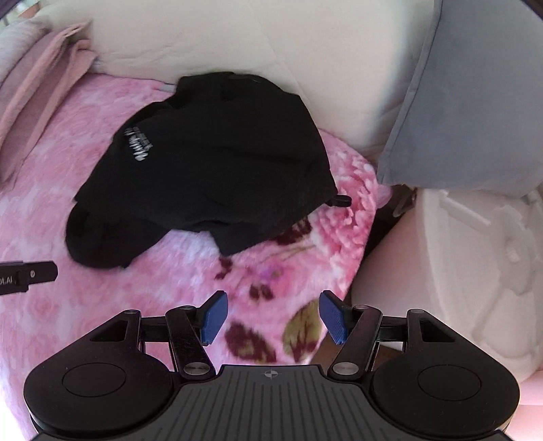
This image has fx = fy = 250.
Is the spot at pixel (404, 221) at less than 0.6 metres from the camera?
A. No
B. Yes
B. Yes
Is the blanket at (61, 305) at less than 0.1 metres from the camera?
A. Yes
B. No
B. No
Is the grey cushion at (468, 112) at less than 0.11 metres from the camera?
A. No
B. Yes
A. No
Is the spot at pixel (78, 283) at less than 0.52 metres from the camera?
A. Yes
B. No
A. Yes
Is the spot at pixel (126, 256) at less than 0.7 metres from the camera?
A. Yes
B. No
A. Yes
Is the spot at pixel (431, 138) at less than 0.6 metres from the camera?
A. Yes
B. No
A. Yes
